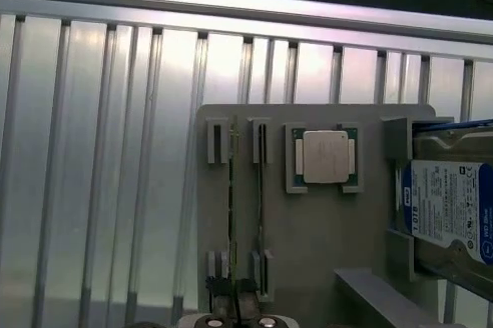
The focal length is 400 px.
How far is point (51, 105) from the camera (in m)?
0.337
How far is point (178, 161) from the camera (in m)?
0.338
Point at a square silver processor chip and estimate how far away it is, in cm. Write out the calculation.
Position in the image: (326, 148)
Edges: (326, 131), (326, 183)
Span in pixels = 183 − 131 = 52 px
Real span ≈ 4.3 cm
Depth = focal length × real span ÷ span in pixels = 400 × 4.3 ÷ 52 = 33.1 cm
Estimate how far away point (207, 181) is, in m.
0.334
